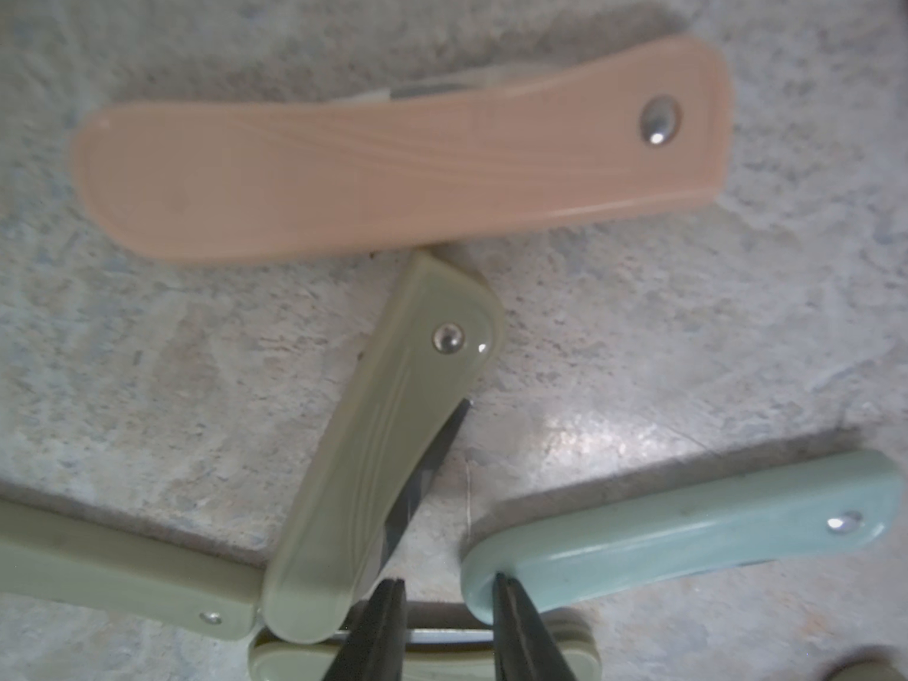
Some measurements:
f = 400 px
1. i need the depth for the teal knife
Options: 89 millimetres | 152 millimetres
89 millimetres
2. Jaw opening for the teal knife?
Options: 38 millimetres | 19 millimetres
19 millimetres
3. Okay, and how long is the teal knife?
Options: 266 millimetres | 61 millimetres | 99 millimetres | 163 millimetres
99 millimetres
